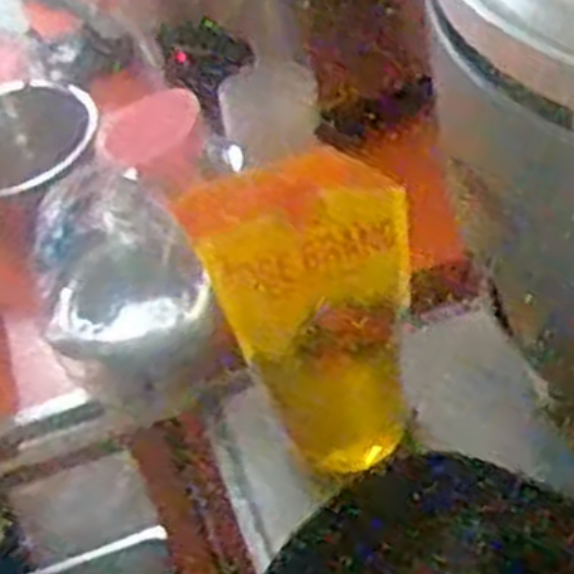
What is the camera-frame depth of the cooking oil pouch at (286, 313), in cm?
83.5
